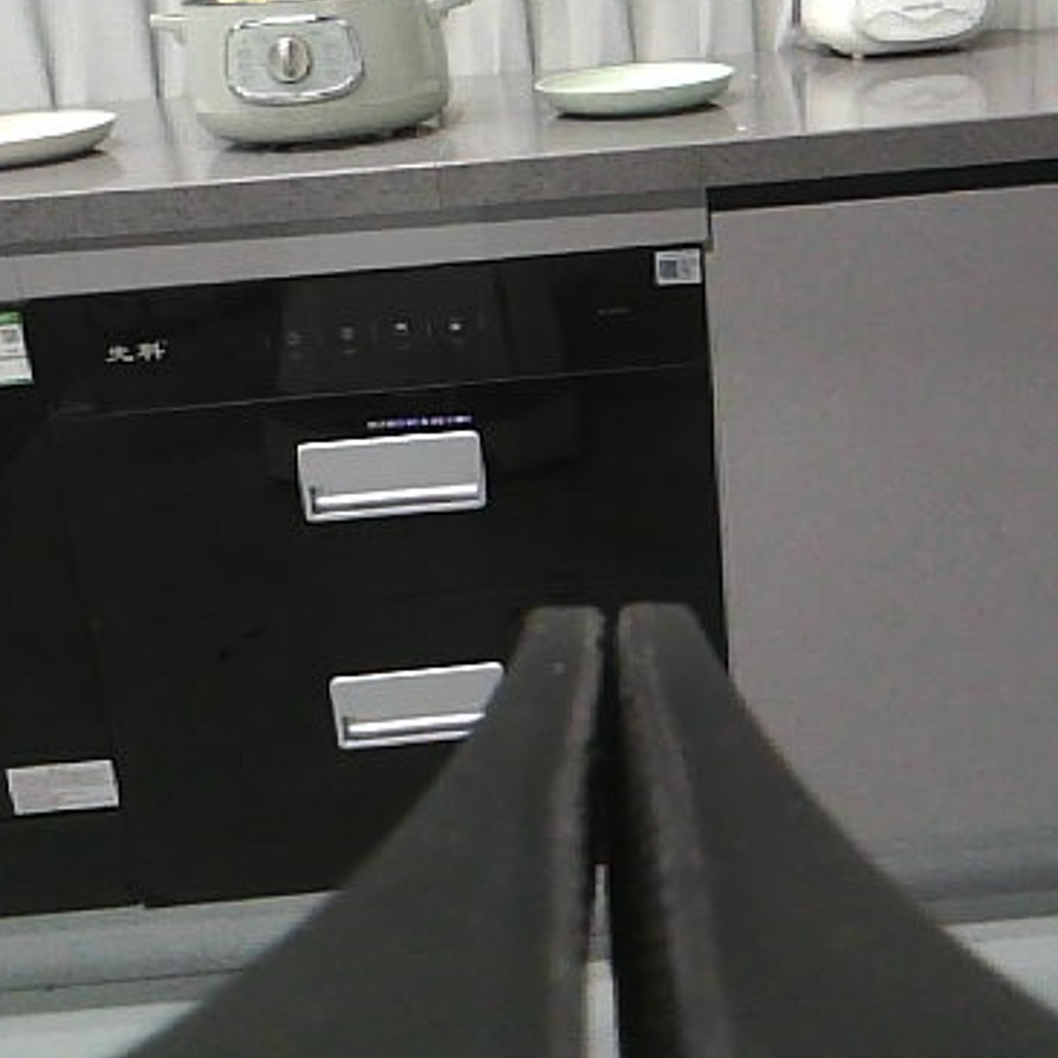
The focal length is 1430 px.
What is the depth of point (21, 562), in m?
1.32
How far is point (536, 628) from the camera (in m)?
0.11
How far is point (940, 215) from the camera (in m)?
1.25
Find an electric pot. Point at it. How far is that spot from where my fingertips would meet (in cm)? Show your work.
Where the fingertips would meet: pixel (615, 717), depth ≈ 12.0 cm
Electric pot: pixel (345, 65), depth ≈ 128.4 cm
Forward = object depth − fingertip depth = 128.4 − 12.0 = 116.4 cm
Right of the fingertips ≈ -24.1 cm
Down from the fingertips ≈ -29.4 cm
Distance = √(forward² + right² + down²) = √(116.4² + (-24.1)² + (-29.4)²) = 122.5 cm
